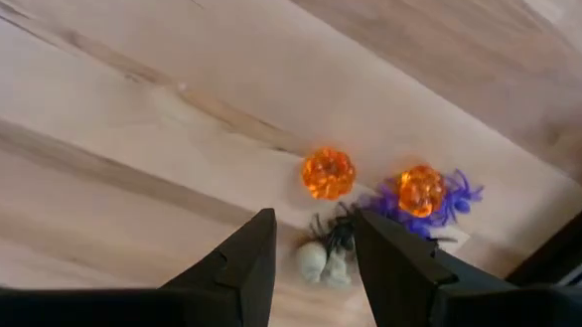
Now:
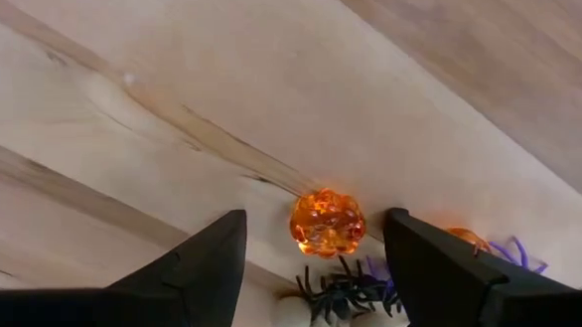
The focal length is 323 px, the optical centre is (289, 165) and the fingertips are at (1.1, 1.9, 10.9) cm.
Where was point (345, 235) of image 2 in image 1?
[342, 181]
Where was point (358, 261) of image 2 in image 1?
[353, 205]
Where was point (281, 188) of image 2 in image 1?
[293, 154]
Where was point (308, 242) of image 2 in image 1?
[317, 190]
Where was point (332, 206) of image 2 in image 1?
[330, 162]
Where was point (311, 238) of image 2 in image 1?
[318, 187]
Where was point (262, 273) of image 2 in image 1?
[286, 228]
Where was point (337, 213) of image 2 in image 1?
[335, 167]
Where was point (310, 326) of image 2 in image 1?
[326, 263]
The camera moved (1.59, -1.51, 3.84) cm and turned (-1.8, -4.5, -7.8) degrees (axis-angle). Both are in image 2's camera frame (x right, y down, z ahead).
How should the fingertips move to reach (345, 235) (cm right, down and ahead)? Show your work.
Same point in image 1: (342, 181)
Lens distortion: small
Corrected for the turn = (342, 181) rotated by (1.8, 4.5, 7.8) degrees = (366, 180)
Parallax in y = 180 - 235 = -55 px
Pixels from centre = 180 - 165 = 15 px
Depth = (focal length * move down - pixels from centre * move ahead) / parallax = (323 * (-1.51) - 15 * 3.84) / (-55) = (-487.73 - 57.6) / (-55) = -545.33 / (-55) = 9.9 cm
Right of the camera = (x - centre x) * depth / focal length = (345 - 289) * 9.9 / 323 = 1.7 cm
Down from the camera = (y - centre y) * depth / focal length = (235 - 165) * 9.9 / 323 = 2.1 cm
From the fingertips = (right, down, depth) - fingertips = (1.7, 2.1, 9.9) - (1.1, 1.9, 10.9) = (0.6, 0.2, -1.0) cm
If I closed now, would that point be between the fingertips? yes
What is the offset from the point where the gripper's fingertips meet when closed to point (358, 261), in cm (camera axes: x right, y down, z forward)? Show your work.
Same point in image 1: (353, 205)
Lens distortion: small
Corrected for the turn = (353, 205) rotated by (1.8, 4.5, 7.8) degrees = (374, 206)
Parallax in y = 206 - 261 = -55 px
Pixels from centre = 206 - 165 = 41 px
Depth = (focal length * move down - pixels from centre * move ahead) / parallax = (323 * (-1.51) - 41 * 3.84) / (-55) = (-487.73 - 157.44) / (-55) = -645.17 / (-55) = 11.7 cm
Right of the camera = (x - centre x) * depth / focal length = (358 - 289) * 11.7 / 323 = 2.5 cm
Down from the camera = (y - centre y) * depth / focal length = (261 - 165) * 11.7 / 323 = 3.5 cm
From the fingertips = (right, down, depth) - fingertips = (2.5, 3.5, 11.7) - (1.1, 1.9, 10.9) = (1.4, 1.6, 0.8) cm
If I closed now, would that point be between the fingertips? no
